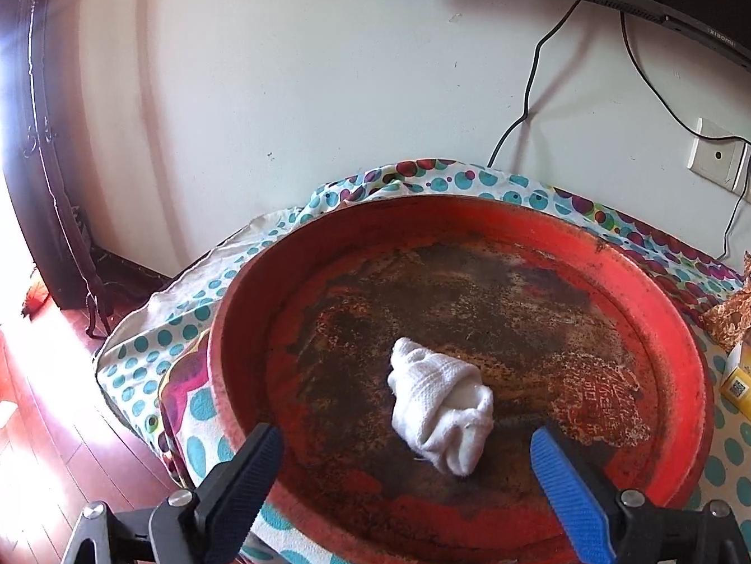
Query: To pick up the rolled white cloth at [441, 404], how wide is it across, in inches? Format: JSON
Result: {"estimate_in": 1.9}
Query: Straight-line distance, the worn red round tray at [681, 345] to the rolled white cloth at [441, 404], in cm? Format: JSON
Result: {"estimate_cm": 19.0}
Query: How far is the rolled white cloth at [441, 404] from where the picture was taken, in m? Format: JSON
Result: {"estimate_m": 0.151}
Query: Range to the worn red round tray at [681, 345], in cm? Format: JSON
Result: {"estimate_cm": 19.1}
